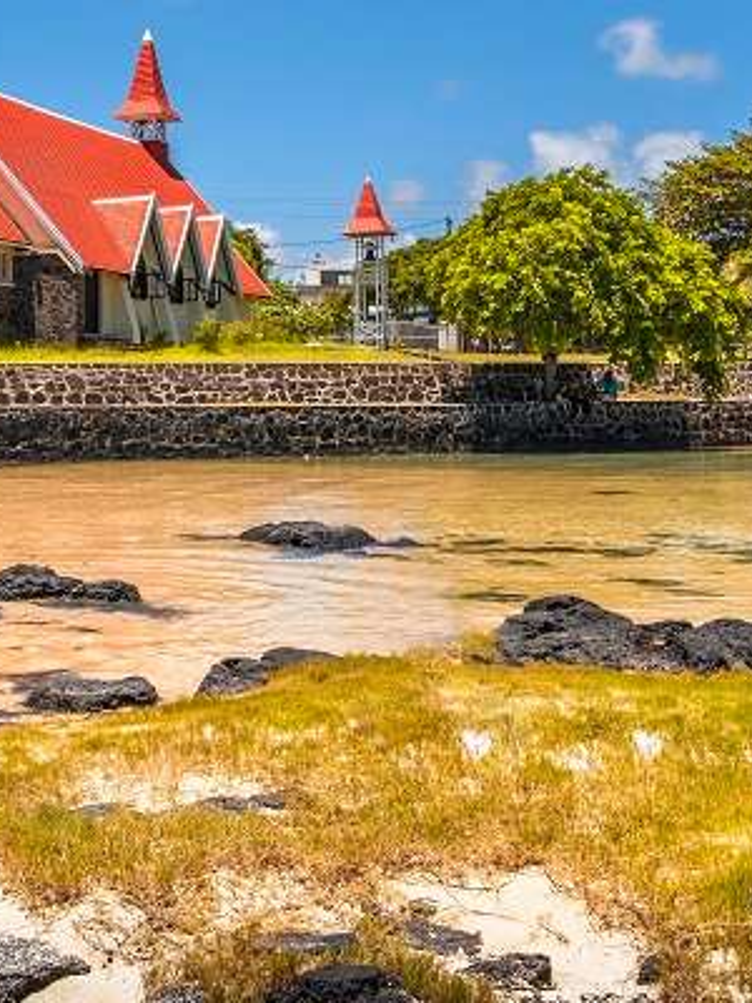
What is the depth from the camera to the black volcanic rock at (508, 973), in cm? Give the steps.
Opposite edges: (463, 969), (552, 969)
Actual span across the line of sight ~ 31.2 cm
Span in pixels = 552 - 463 = 89 px
Focal length ~ 1600 px
Distance = focal length * actual span / span in pixels = 1600 * 31.2 / 89 = 560.9 cm
